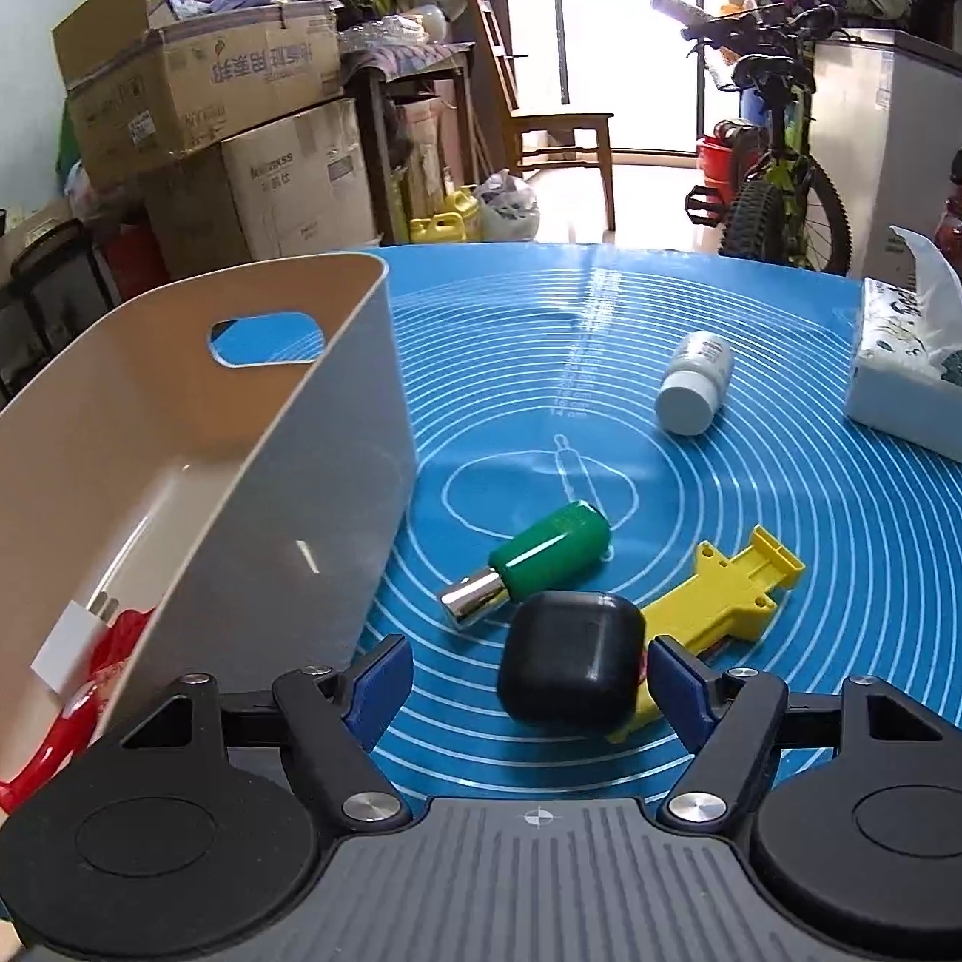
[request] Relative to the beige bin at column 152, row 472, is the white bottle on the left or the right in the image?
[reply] right
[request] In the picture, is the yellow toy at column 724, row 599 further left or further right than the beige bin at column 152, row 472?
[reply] right
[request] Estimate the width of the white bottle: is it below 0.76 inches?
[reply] no
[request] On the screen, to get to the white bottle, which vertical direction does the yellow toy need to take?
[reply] up
